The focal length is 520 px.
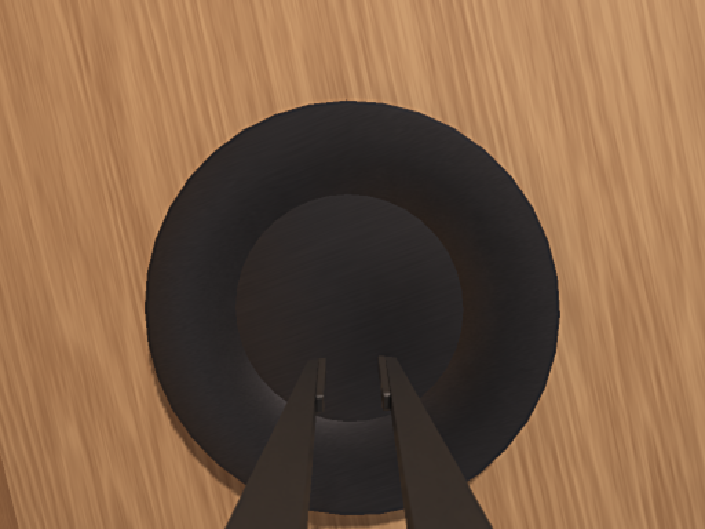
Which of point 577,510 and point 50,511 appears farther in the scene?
point 50,511

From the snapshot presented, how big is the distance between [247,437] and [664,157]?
24.1 centimetres

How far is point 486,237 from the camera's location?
242mm

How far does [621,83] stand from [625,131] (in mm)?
23

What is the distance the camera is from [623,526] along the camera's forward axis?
25.4 cm

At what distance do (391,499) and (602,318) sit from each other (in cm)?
13.4

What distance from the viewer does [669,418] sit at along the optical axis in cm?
24.9

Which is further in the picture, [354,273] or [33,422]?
[33,422]

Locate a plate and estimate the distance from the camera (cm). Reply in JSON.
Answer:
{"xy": [351, 287], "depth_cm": 25.5}

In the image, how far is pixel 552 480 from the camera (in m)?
0.26

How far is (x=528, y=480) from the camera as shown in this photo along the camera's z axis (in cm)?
25.7

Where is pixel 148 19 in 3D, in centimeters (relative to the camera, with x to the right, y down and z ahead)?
(-10.3, -12.3, 26.1)

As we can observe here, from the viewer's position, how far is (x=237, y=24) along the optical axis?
0.845 feet

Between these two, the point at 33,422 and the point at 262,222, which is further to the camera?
the point at 33,422

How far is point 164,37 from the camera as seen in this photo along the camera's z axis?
26.1 centimetres

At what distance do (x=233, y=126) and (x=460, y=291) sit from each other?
14.0 centimetres

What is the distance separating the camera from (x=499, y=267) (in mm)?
242

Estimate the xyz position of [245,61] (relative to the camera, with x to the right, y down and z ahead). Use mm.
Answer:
(-53, -101, 258)
